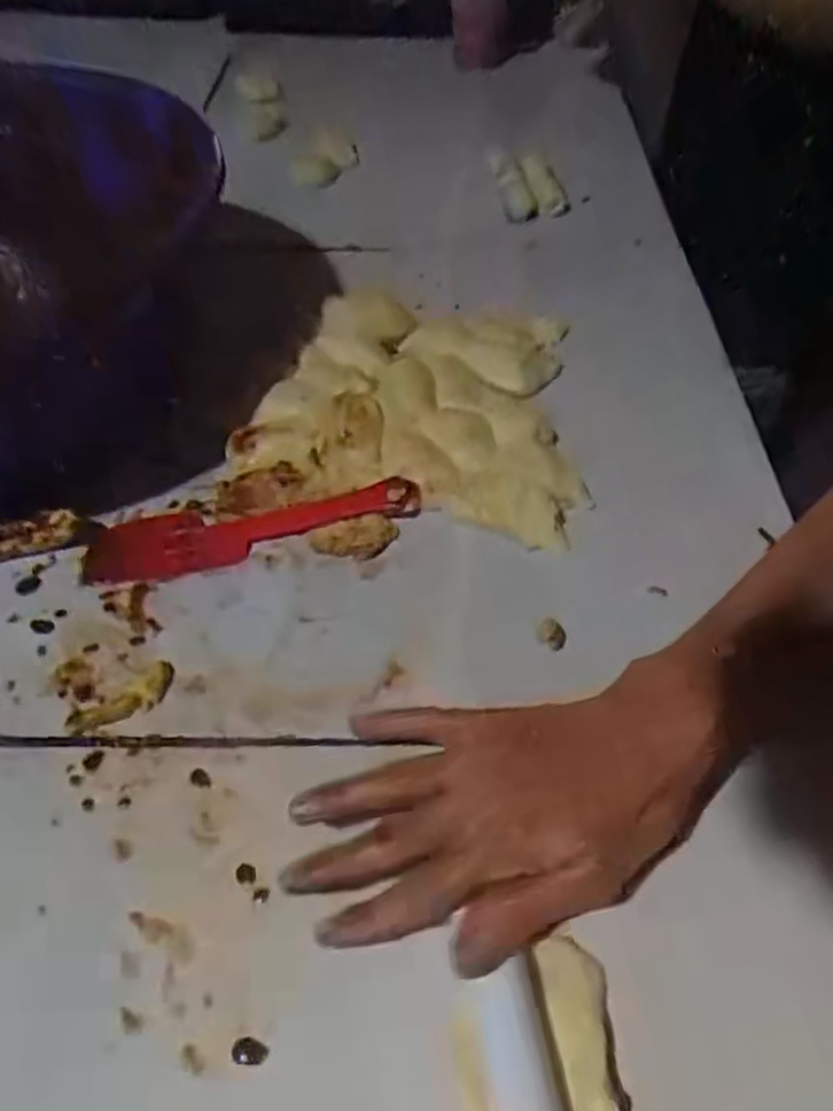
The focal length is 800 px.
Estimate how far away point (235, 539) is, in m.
0.478
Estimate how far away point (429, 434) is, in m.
0.542
